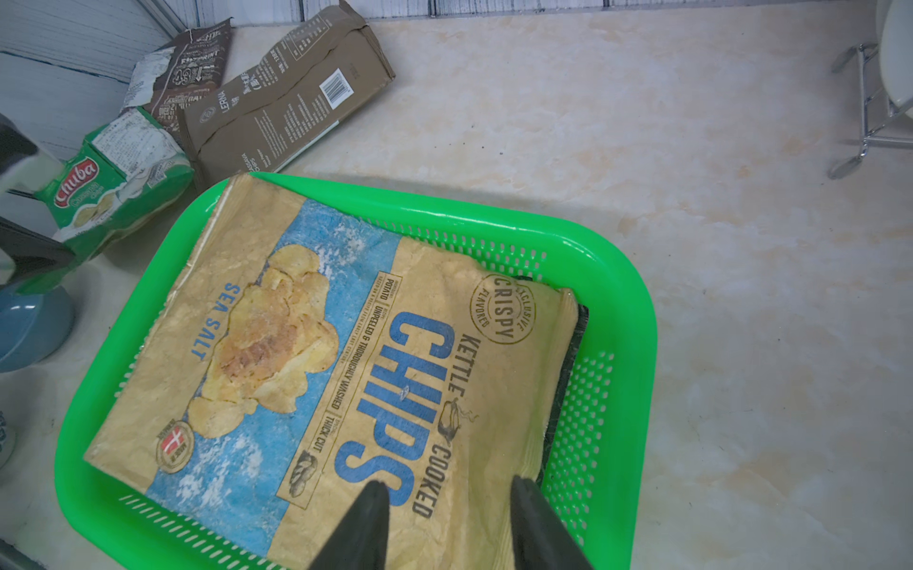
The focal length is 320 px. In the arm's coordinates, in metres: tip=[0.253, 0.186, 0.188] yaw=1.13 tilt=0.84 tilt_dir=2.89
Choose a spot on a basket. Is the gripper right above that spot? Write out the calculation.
Basket: at (543, 248)
Going straight down, the gripper lands at: (485, 460)
Gap right in the image ≈ 0.043 m
Gap up in the image ≈ 0.121 m
Image right, in the arm's axes = (cos(yaw), sin(yaw)) = (cos(1.13), sin(1.13)) = (0.427, 0.904)
Image up, in the arm's axes = (-sin(yaw), cos(yaw)) = (-0.904, 0.427)
Move = gap right × image right + gap up × image up = 0.043 × (0.427, 0.904) + 0.121 × (-0.904, 0.427) = (-0.091, 0.091) m
Target = tip + move = (0.253, 0.186) + (-0.091, 0.091) = (0.162, 0.277) m
Distance to move = √((-0.091)² + 0.091²) = 0.129 m
Lined up (within 0.02 m)? 0.129 ≥ 0.02, so no
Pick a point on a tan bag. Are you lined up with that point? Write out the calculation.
Tan bag: at (378, 365)
Going straight down, the gripper lands at: (485, 460)
Gap right in the image ≈ -0.069 m
Gap up in the image ≈ 0.052 m
Image right, in the arm's axes = (cos(yaw), sin(yaw)) = (cos(1.13), sin(1.13)) = (0.427, 0.904)
Image up, in the arm's axes = (-sin(yaw), cos(yaw)) = (-0.904, 0.427)
Move = gap right × image right + gap up × image up = -0.069 × (0.427, 0.904) + 0.052 × (-0.904, 0.427) = (-0.076, -0.040) m
Target = tip + move = (0.253, 0.186) + (-0.076, -0.040) = (0.177, 0.146) m
Distance to move = √((-0.076)² + (-0.040)²) = 0.086 m
Lined up (within 0.02 m)? 0.086 ≥ 0.02, so no
